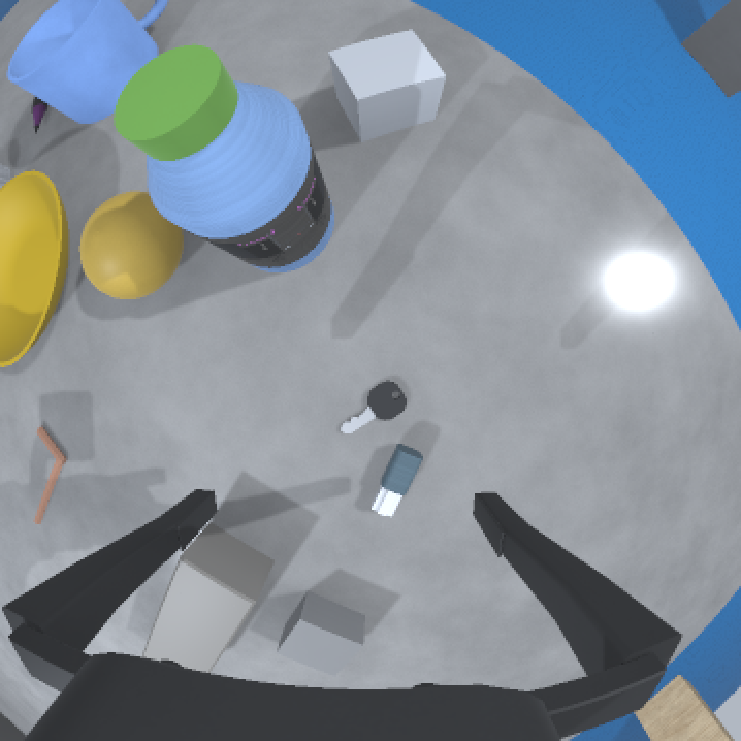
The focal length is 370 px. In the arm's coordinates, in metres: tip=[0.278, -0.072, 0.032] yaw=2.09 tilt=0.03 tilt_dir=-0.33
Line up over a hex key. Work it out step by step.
Hex key: at (56, 471)
Going straight down, the gripper lands at: (353, 453)
Offset right in the image ≈ -0.219 m
Offset up in the image ≈ -0.025 m
Image right, in the arm's axes = (cos(yaw), sin(yaw)) = (cos(2.09), sin(2.09)) = (-0.496, 0.868)
Image up, in the arm's axes = (-sin(yaw), cos(yaw)) = (-0.868, -0.496)
Move = offset right * image right + offset up * image up = -0.219 * (-0.496, 0.868) + (-0.025) * (-0.868, -0.496) = (0.130, -0.178) m
New position = tip + move = (0.278, -0.072) + (0.130, -0.178) = (0.408, -0.250) m
Length of the move = sqrt(0.130^2 + (-0.178)^2) = 0.220 m
Lined up already (within 0.02 m)? 0.220 >= 0.02, so no
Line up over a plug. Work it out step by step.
Plug: at (397, 479)
Going straight down, the gripper lands at: (353, 453)
Offset right in the image ≈ 0.022 m
Offset up in the image ≈ -0.009 m
Image right, in the arm's axes = (cos(yaw), sin(yaw)) = (cos(2.09), sin(2.09)) = (-0.496, 0.868)
Image up, in the arm's axes = (-sin(yaw), cos(yaw)) = (-0.868, -0.496)
Move = offset right * image right + offset up * image up = 0.022 * (-0.496, 0.868) + (-0.009) * (-0.868, -0.496) = (-0.003, 0.024) m
New position = tip + move = (0.278, -0.072) + (-0.003, 0.024) = (0.275, -0.048) m
Length of the move = sqrt((-0.003)^2 + 0.024^2) = 0.024 m
Lined up already (within 0.02 m)? 0.024 >= 0.02, so no
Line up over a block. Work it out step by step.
Block: at (207, 599)
Going straight down, the gripper lands at: (353, 453)
Offset right in the image ≈ -0.078 m
Offset up in the image ≈ -0.073 m
Image right, in the arm's axes = (cos(yaw), sin(yaw)) = (cos(2.09), sin(2.09)) = (-0.496, 0.868)
Image up, in the arm's axes = (-sin(yaw), cos(yaw)) = (-0.868, -0.496)
Move = offset right * image right + offset up * image up = -0.078 * (-0.496, 0.868) + (-0.073) * (-0.868, -0.496) = (0.102, -0.031) m
New position = tip + move = (0.278, -0.072) + (0.102, -0.031) = (0.380, -0.103) m
Length of the move = sqrt(0.102^2 + (-0.031)^2) = 0.107 m
Lined up already (within 0.02 m)? 0.107 >= 0.02, so no
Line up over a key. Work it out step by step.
Key: at (378, 407)
Going straight down, the gripper lands at: (353, 453)
Offset right in the image ≈ 0.014 m
Offset up in the image ≈ 0.026 m
Image right, in the arm's axes = (cos(yaw), sin(yaw)) = (cos(2.09), sin(2.09)) = (-0.496, 0.868)
Image up, in the arm's axes = (-sin(yaw), cos(yaw)) = (-0.868, -0.496)
Move = offset right * image right + offset up * image up = 0.014 * (-0.496, 0.868) + 0.026 * (-0.868, -0.496) = (-0.030, -0.001) m
New position = tip + move = (0.278, -0.072) + (-0.030, -0.001) = (0.248, -0.073) m
Length of the move = sqrt((-0.030)^2 + (-0.001)^2) = 0.030 m
Lined up already (within 0.02 m)? 0.030 >= 0.02, so no
